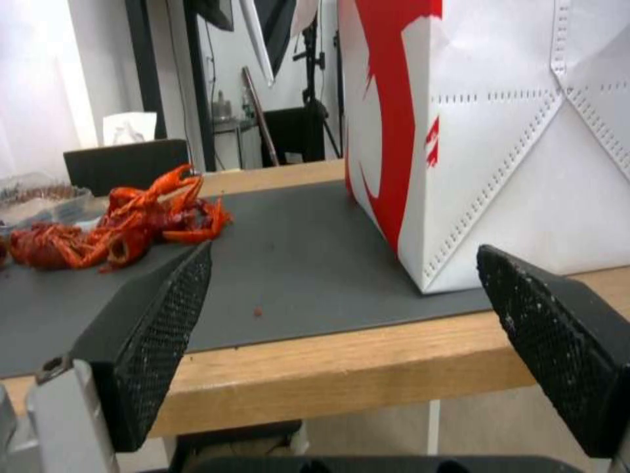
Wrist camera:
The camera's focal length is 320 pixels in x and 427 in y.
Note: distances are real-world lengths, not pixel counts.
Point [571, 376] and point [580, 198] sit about 0.187 m from each other.
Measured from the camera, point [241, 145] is 1.818 m away.
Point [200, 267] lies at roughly 0.109 m from the camera.
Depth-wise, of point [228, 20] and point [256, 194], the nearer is point [256, 194].
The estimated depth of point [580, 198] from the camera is 0.215 m.
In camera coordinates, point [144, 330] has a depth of 0.076 m.
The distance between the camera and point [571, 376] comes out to 0.076 m.
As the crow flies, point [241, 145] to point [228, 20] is 0.542 m.
